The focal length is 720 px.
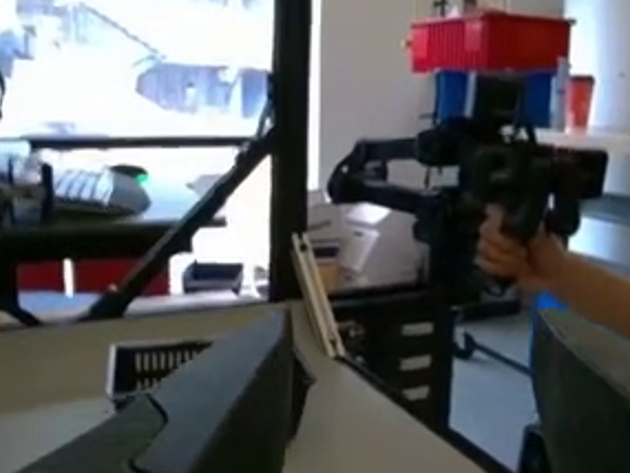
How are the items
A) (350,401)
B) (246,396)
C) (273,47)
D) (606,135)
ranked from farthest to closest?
(606,135) → (273,47) → (350,401) → (246,396)

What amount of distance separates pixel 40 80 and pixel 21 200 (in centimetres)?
299.4

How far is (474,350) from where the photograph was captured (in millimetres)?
3217

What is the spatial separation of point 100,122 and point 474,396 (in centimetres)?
213.0

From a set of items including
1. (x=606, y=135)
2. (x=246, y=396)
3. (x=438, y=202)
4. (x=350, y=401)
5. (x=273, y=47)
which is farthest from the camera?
(x=606, y=135)

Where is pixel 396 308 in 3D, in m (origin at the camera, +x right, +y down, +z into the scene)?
(0.105, 0.092, 0.921)

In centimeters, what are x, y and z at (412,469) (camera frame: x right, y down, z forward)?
(7.4, 17.6, 54.3)

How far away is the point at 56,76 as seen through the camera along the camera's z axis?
333.9 cm

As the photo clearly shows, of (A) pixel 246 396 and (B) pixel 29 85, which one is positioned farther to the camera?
(B) pixel 29 85

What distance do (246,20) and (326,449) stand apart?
130.02 inches

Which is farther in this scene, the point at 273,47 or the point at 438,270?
the point at 438,270

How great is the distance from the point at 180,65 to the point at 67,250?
8.472 ft

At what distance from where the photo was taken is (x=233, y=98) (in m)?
3.660

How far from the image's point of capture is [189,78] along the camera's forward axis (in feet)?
11.680

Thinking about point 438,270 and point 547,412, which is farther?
point 438,270

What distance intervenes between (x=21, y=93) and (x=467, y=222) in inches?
114.16

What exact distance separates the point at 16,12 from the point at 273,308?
2926mm

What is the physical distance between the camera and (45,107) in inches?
131.91

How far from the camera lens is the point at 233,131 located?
12.081 feet

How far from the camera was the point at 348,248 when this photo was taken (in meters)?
3.556

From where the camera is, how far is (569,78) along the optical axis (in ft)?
7.602

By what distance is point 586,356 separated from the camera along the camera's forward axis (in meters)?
0.083

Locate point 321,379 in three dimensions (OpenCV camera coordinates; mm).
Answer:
(7, 140, 707)
